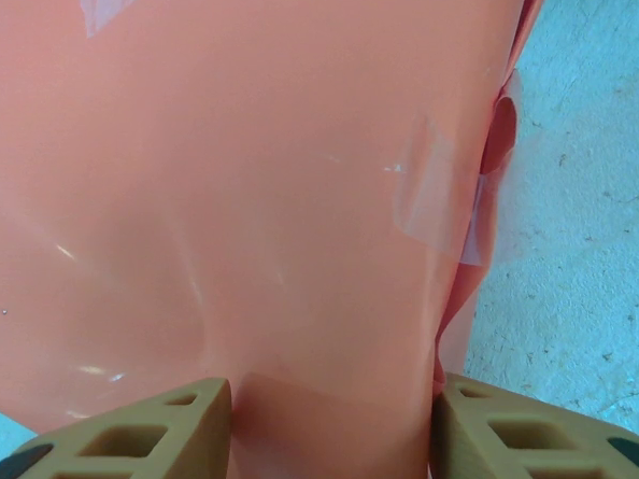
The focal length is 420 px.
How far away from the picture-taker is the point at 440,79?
0.267 ft

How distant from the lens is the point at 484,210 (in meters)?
0.145

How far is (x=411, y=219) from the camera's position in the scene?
0.261 feet

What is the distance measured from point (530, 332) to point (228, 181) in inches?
4.15

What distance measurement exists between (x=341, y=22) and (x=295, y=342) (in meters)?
0.070

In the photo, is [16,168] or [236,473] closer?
[236,473]

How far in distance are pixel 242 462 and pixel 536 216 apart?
0.115 metres

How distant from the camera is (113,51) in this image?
119mm

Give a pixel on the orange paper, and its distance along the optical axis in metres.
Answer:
(198,254), 0.100 metres

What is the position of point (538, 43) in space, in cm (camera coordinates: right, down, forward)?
(7.7, -6.9, 14.5)

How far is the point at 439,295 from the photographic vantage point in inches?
3.02

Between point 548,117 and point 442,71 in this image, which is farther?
point 548,117

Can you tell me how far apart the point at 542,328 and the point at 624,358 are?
0.023m

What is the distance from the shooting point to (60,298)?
0.391 ft

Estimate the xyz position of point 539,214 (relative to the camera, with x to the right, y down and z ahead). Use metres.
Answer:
(0.073, -0.008, 0.138)

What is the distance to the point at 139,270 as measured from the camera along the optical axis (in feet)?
0.358

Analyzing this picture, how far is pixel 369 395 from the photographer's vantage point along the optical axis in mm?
78
